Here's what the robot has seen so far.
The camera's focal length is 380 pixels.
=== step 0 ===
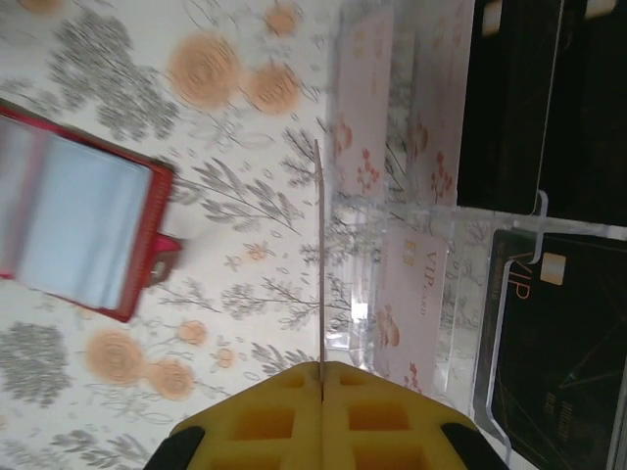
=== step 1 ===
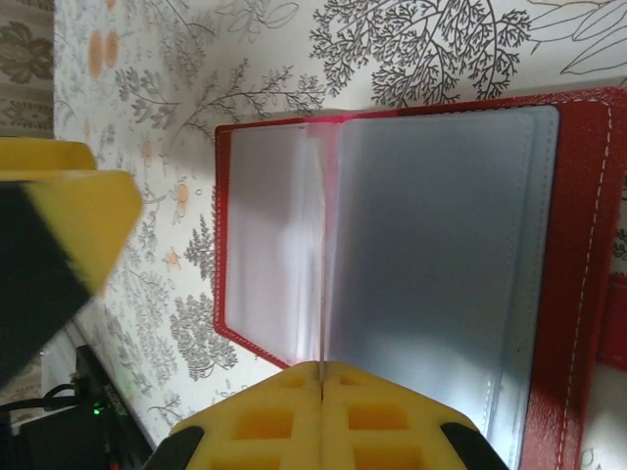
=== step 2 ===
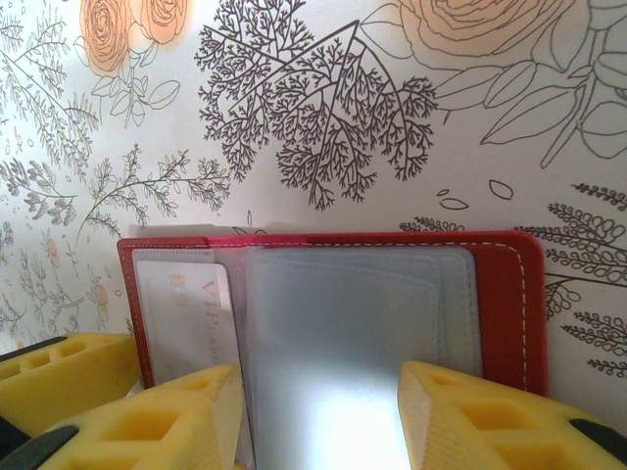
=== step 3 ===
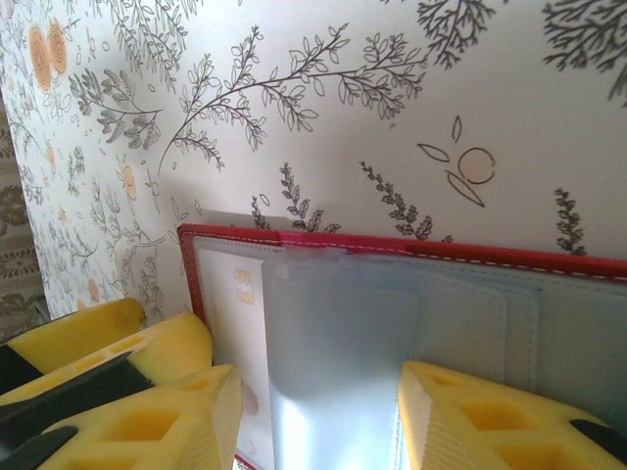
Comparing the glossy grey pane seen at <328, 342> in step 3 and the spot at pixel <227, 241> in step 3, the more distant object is the spot at pixel <227, 241> in step 3.
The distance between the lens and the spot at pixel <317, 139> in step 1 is 5.8 inches.
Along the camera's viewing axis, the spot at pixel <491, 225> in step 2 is 3.2 inches out.
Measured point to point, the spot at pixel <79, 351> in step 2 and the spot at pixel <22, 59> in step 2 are 6.3 inches apart.
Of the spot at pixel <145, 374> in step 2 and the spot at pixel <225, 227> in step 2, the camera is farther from the spot at pixel <145, 374> in step 2.
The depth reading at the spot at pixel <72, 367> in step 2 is 6.3 inches.
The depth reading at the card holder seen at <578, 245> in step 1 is 3.5 inches.
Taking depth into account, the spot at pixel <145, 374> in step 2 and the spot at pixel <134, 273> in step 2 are 2.0 inches apart.
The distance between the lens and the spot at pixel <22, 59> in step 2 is 8.1 inches.
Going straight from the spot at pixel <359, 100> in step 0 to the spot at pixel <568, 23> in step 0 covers 3.5 inches.
